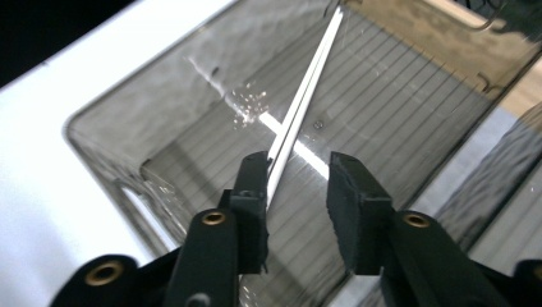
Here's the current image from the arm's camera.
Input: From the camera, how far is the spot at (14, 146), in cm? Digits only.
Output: 23.8
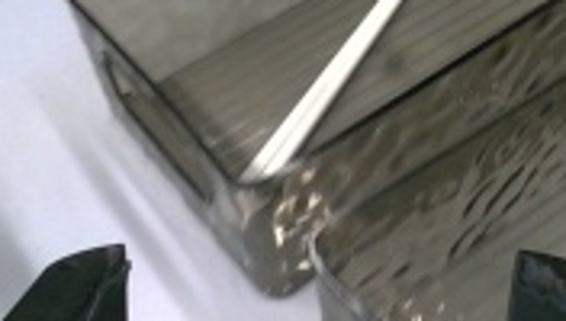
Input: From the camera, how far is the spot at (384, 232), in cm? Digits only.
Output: 23.4
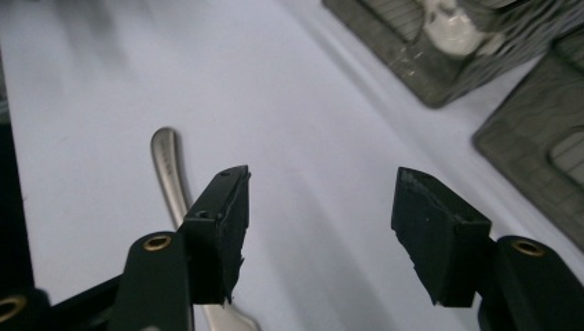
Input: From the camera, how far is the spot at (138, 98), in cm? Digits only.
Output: 22.8
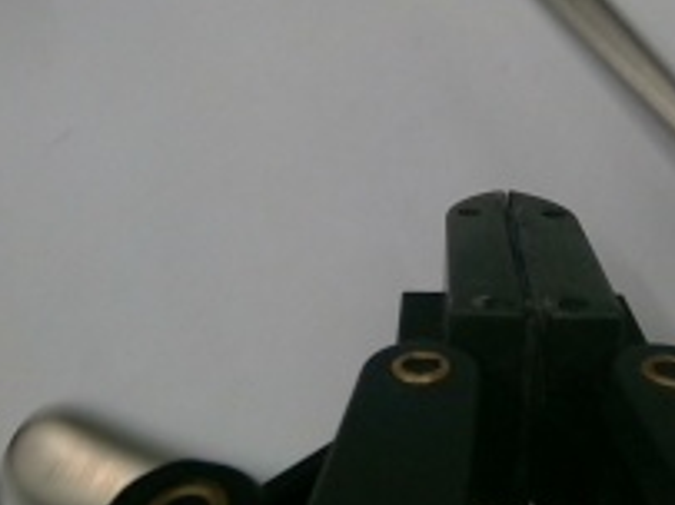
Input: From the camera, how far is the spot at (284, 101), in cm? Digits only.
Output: 17.1
